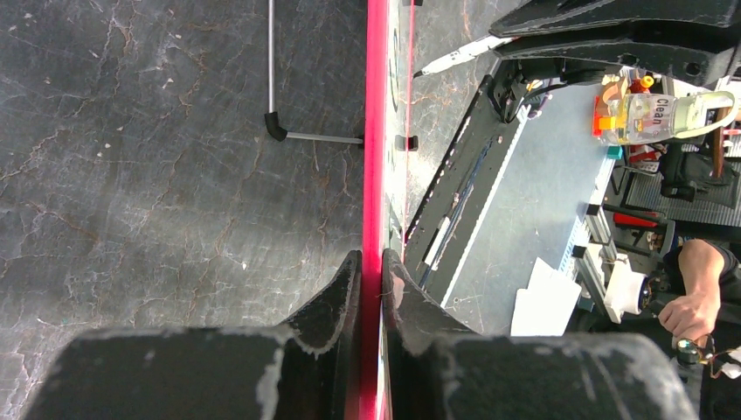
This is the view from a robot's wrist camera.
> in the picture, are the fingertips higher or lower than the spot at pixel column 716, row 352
Higher.
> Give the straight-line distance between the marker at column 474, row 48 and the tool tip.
17.5 centimeters.
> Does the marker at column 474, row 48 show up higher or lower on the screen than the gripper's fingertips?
Higher.
